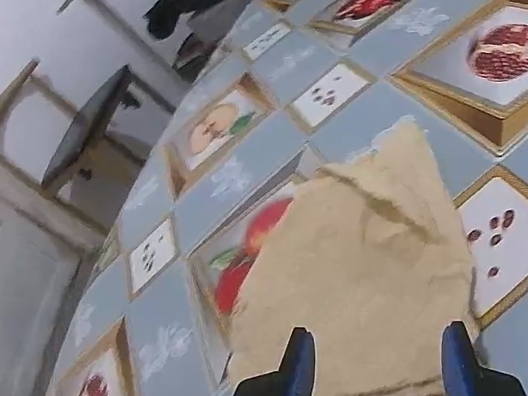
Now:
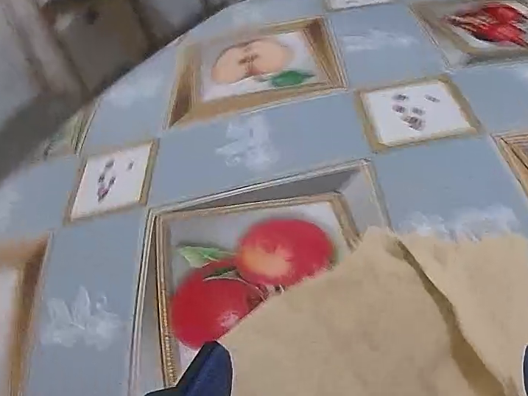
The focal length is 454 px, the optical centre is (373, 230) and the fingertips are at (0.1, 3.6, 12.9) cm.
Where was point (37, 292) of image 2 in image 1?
[130, 352]
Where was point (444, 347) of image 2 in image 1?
[365, 209]
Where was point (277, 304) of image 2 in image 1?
[264, 252]
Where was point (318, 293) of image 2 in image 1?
[283, 229]
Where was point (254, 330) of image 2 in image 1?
[258, 269]
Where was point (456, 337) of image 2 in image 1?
[367, 198]
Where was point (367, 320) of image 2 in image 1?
[317, 224]
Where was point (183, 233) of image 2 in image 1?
[210, 254]
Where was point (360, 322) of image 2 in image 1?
[314, 228]
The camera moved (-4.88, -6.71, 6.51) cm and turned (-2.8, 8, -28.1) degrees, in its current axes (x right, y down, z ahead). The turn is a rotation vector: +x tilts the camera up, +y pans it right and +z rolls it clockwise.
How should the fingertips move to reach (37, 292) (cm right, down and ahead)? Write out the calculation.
Same point in image 1: (130, 352)
Lens distortion: too large to triangulate
Depth by eye ≈ 21.4 cm
Right of the camera ≈ -20.0 cm
Down from the camera ≈ 3.7 cm
Offset = (right, down, depth) - fingertips = (-20.0, 3.7, 21.4) - (0.1, 3.6, 12.9) = (-20.1, 0.1, 8.5) cm
Between the fingers? no
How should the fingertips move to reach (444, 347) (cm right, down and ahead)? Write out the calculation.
Same point in image 1: (365, 209)
Lens distortion: small
Corrected for the turn = (365, 209) rotated by (2.8, -8, 28.1) degrees = (320, 171)
Shift in y = 171 - 347 = -176 px
Pixels from centre = 171 - 230 = -59 px
Depth = (focal length × move down - pixels from centre × move ahead) / shift = (454 × (-6.71) - (-59) × 6.51) / (-176) = (-3046.34 - (-384.09)) / (-176) = -2662.25 / (-176) = 15.1 cm
Right of the camera ≈ 2.5 cm
Down from the camera ≈ 4.1 cm
Offset = (right, down, depth) - fingertips = (2.5, 4.1, 15.1) - (0.1, 3.6, 12.9) = (2.4, 0.5, 2.2) cm
Between the fingers? no
